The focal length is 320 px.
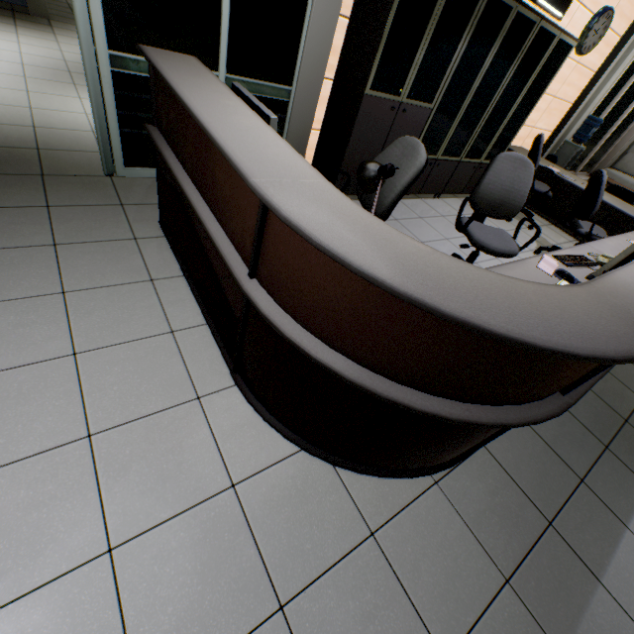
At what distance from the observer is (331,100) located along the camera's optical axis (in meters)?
3.48

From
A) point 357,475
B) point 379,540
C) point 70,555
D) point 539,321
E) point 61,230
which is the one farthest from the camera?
point 61,230

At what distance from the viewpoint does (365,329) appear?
1.09 m

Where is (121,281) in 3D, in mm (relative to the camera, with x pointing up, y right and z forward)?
(239, -1330, 2154)

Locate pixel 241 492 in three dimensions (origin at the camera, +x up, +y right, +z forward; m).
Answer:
(-0.83, -0.36, 1.49)

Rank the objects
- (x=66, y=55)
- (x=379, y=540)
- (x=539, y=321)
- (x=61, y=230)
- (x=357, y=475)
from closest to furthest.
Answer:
(x=539, y=321), (x=379, y=540), (x=357, y=475), (x=61, y=230), (x=66, y=55)

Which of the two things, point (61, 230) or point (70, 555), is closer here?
point (70, 555)

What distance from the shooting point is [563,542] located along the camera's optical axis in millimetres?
1764

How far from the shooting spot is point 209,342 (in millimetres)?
2018

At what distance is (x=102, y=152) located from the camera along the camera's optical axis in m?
2.81

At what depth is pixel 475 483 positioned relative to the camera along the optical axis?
186 cm

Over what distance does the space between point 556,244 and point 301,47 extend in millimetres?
4813

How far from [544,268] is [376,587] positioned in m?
2.28

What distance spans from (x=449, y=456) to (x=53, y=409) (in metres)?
2.01

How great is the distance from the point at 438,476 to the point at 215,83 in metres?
2.52

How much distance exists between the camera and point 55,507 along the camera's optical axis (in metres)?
1.28

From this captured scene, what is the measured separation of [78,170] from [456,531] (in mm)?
3993

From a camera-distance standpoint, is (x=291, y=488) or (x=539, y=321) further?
(x=291, y=488)

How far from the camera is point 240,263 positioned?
142 centimetres

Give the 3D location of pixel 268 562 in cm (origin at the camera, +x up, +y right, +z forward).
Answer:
(-104, -20, 134)

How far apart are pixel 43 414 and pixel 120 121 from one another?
2520 mm

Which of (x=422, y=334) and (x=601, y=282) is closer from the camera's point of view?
(x=422, y=334)

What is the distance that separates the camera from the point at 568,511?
190 centimetres
